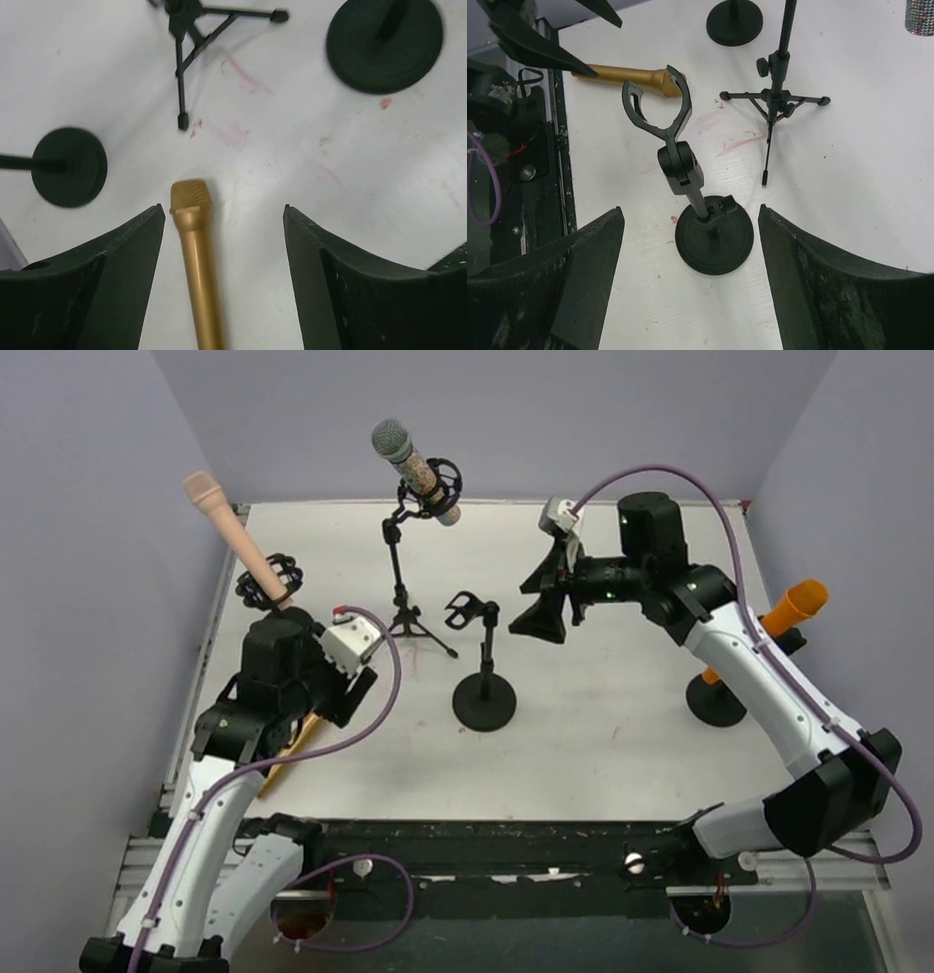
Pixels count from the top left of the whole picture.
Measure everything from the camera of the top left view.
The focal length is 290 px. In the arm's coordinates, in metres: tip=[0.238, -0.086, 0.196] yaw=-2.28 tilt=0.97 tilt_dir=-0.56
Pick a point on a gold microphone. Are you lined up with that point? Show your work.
Gold microphone: pixel (197, 270)
Where the gripper would land if lowered vertically: (263, 207)
Offset right in the picture ≈ -0.068 m
Offset up in the picture ≈ -0.068 m
Picture right, in the arm's axes = (cos(yaw), sin(yaw)) = (cos(-2.28), sin(-2.28)) = (-0.651, -0.759)
Picture up, in the arm's axes = (-sin(yaw), cos(yaw)) = (0.759, -0.651)
Move = offset right · picture right + offset up · picture up = -0.068 · (-0.651, -0.759) + (-0.068) · (0.759, -0.651) = (-0.007, 0.096) m
Target = tip + move = (0.238, -0.086) + (-0.007, 0.096) = (0.231, 0.010) m
Length of the move = √((-0.007)² + 0.096²) = 0.096 m
Lined up (within 0.02 m)? 0.096 ≥ 0.02, so no
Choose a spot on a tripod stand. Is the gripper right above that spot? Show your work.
Tripod stand: pixel (191, 29)
Where the gripper would land if lowered vertically: (263, 207)
Offset right in the picture ≈ -0.067 m
Offset up in the picture ≈ 0.187 m
Picture right, in the arm's axes = (cos(yaw), sin(yaw)) = (cos(-2.28), sin(-2.28)) = (-0.651, -0.759)
Picture up, in the arm's axes = (-sin(yaw), cos(yaw)) = (0.759, -0.651)
Move = offset right · picture right + offset up · picture up = -0.067 · (-0.651, -0.759) + 0.187 · (0.759, -0.651) = (0.186, -0.071) m
Target = tip + move = (0.238, -0.086) + (0.186, -0.071) = (0.424, -0.157) m
Length of the move = √(0.186² + (-0.071)²) = 0.199 m
Lined up (within 0.02 m)? 0.199 ≥ 0.02, so no
